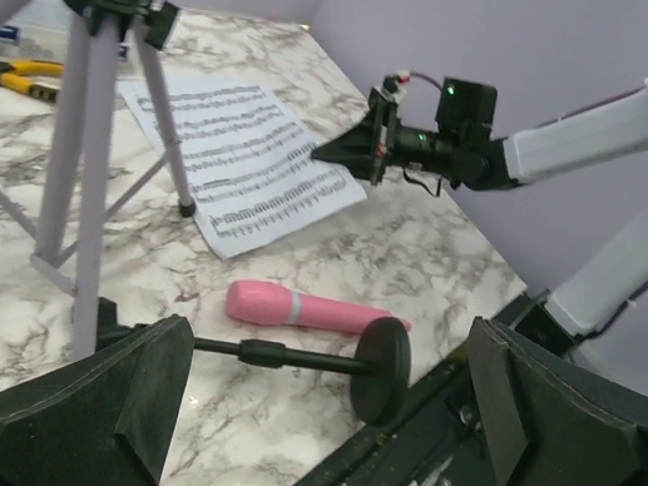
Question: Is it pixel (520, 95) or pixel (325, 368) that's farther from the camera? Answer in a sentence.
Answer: Pixel (520, 95) is the more distant one.

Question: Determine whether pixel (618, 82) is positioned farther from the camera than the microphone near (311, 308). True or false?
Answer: true

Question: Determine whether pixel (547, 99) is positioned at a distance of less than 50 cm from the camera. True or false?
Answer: false

